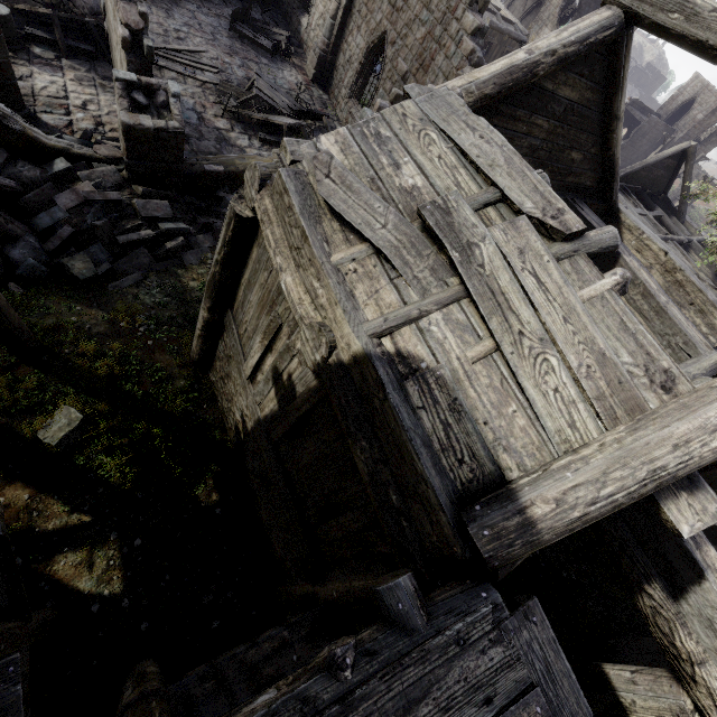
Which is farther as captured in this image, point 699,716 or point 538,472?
point 699,716

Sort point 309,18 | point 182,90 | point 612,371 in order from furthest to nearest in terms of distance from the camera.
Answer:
point 309,18 > point 182,90 > point 612,371

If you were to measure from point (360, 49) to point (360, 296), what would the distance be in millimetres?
18252

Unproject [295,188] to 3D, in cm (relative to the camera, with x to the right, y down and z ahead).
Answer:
(-72, -192, 406)

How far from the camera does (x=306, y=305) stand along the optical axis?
3.87 metres

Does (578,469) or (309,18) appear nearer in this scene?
(578,469)

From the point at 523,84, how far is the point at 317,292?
4231 mm

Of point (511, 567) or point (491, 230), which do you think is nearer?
point (511, 567)

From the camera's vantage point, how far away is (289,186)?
4.04 m

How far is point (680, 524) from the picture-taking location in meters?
2.62

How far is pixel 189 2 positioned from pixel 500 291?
24.1 meters

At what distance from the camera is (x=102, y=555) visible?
230 inches

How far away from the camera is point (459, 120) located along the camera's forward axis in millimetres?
4172

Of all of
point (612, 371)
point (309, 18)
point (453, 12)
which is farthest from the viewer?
point (309, 18)

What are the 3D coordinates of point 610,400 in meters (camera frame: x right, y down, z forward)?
(2.08, 0.35, 2.97)

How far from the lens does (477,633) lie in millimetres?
2299

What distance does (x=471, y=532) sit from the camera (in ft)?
8.04

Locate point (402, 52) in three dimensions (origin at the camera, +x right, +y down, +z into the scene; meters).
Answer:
(1.73, -11.96, 13.99)

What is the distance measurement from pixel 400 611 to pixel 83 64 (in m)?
18.3

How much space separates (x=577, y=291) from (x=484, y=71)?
3.43 m

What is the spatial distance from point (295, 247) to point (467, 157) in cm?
217

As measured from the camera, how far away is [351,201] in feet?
12.5

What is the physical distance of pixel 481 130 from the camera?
4047 millimetres
